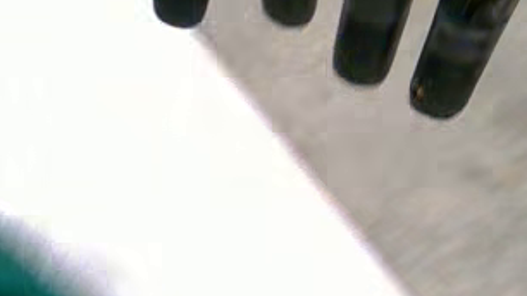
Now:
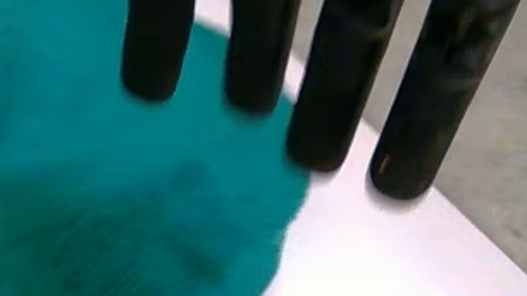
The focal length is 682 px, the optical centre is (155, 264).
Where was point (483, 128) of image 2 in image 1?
[426, 207]
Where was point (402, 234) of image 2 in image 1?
out of view
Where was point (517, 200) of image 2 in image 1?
[450, 280]
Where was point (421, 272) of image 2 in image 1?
out of view
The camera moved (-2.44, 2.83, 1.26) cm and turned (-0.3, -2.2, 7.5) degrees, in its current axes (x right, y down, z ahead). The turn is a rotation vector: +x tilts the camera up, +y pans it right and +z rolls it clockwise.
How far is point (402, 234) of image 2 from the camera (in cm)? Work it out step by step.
Same point in image 1: out of view, so can't triangulate
Depth ≈ 43.6 cm
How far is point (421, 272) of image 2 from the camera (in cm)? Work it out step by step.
Same point in image 1: out of view, so can't triangulate
Depth ≈ 41.2 cm
